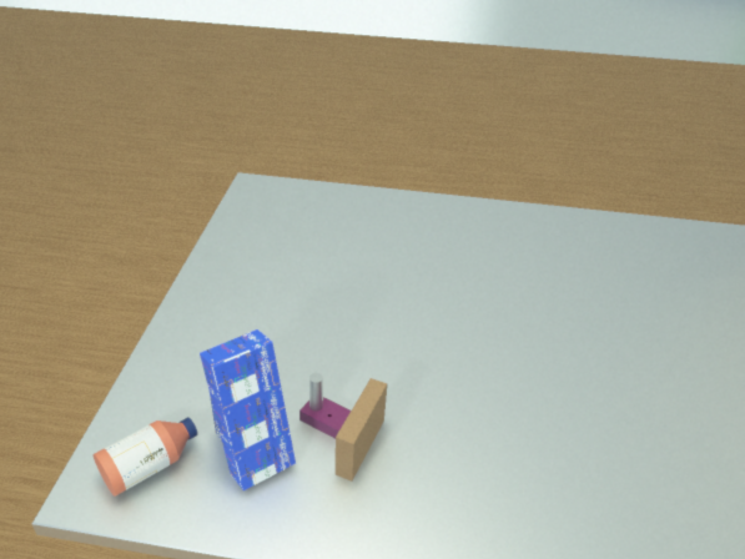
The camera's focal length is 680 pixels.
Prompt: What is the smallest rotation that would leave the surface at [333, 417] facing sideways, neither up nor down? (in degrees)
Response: 89 degrees

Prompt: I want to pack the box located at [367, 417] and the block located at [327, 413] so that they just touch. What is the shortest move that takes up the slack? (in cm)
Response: 0.7 cm

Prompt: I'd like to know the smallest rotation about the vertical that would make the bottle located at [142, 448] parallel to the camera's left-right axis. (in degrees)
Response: 41 degrees

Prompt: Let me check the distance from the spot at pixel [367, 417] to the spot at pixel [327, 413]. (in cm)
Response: 10.1 cm

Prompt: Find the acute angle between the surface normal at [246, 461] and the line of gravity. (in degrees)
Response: 76 degrees

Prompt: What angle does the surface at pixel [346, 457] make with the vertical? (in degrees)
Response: 0 degrees

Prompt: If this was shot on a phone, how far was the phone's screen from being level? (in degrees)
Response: 52 degrees

